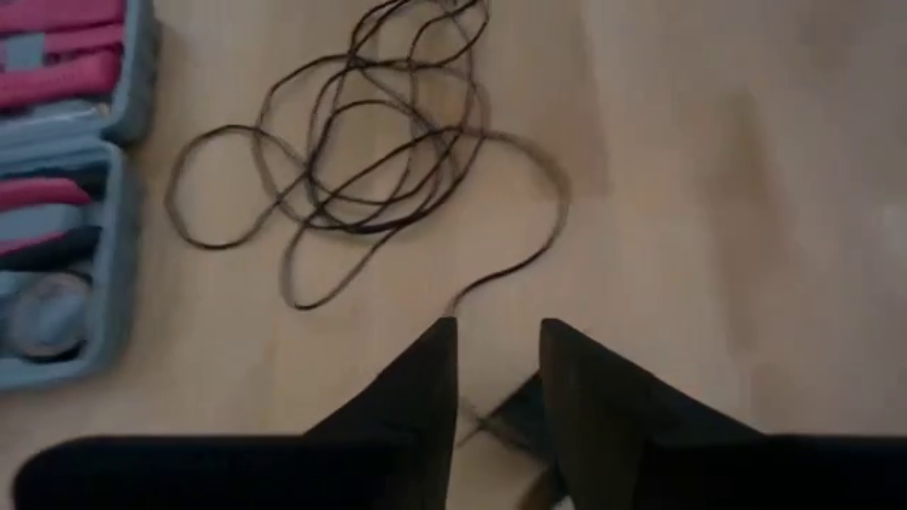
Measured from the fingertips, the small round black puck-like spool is 22.9 centimeters away.
